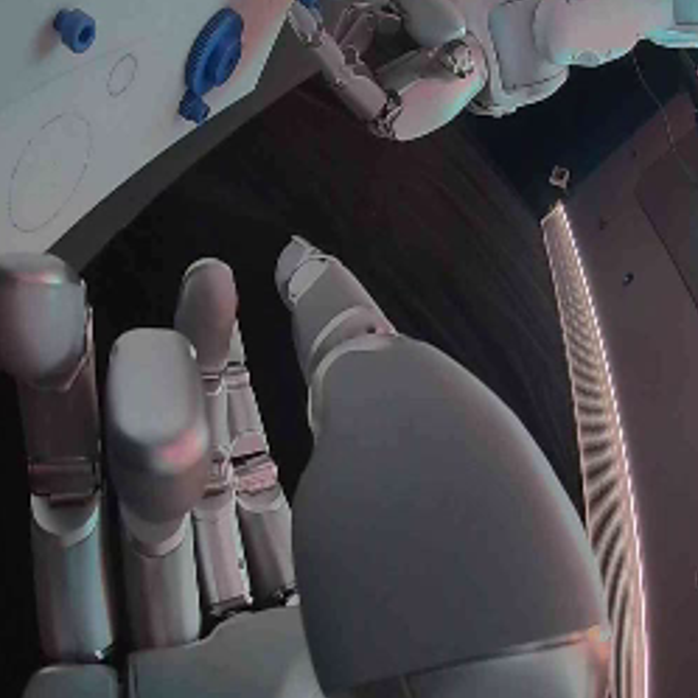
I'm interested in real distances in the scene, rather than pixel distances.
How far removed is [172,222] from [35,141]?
244mm

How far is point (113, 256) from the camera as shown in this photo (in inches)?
12.62

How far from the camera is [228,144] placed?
0.485 meters

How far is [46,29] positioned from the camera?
108 millimetres

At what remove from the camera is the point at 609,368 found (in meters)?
1.956

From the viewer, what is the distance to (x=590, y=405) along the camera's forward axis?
197.5cm

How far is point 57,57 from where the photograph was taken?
0.124m

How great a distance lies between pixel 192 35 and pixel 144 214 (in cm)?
18.0

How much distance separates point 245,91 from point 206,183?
0.104 meters

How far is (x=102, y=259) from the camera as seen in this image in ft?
1.021

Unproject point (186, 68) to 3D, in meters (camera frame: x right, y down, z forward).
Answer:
(-0.121, -0.175, 0.243)

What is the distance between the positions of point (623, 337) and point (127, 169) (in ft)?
8.162

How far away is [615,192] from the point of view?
7.901 ft

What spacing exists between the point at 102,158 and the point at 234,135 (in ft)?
1.034

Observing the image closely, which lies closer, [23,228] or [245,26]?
[23,228]

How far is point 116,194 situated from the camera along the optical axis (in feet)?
0.945

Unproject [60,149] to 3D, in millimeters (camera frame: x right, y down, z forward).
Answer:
(-165, -97, 168)

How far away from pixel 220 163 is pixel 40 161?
32.6 cm

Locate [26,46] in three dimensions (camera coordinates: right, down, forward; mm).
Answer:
(-132, -107, 103)
